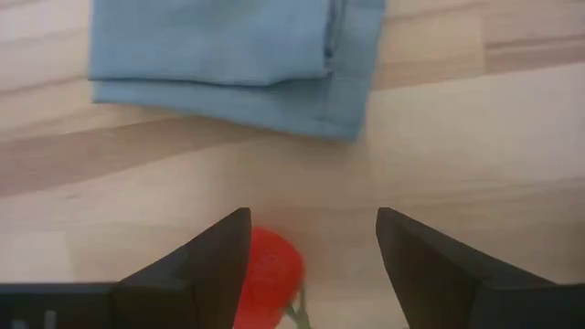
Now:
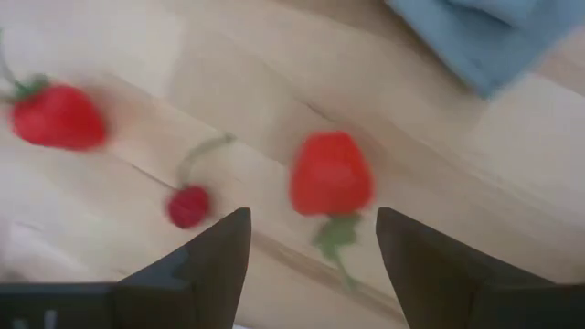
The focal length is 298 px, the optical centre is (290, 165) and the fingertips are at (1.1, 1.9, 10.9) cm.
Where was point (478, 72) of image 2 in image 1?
[331, 125]
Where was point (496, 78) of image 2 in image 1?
[350, 121]
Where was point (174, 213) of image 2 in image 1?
out of view
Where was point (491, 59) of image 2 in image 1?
[332, 109]
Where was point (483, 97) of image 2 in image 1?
[353, 141]
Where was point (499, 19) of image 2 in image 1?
[309, 78]
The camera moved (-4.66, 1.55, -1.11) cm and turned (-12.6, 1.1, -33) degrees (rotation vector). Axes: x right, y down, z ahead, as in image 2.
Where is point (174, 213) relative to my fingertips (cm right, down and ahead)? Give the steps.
In image 1: out of view, so can't triangulate
Depth ≈ 17.0 cm
Right of the camera = (x - centre x) · depth / focal length = (174 - 290) · 17.0 / 298 = -6.6 cm
Down from the camera = (y - centre y) · depth / focal length = (213 - 165) · 17.0 / 298 = 2.7 cm
From the fingertips = (right, down, depth) - fingertips = (-6.6, 2.7, 17.0) - (1.1, 1.9, 10.9) = (-7.7, 0.8, 6.1) cm
Would the fingertips close on that exact spot? no
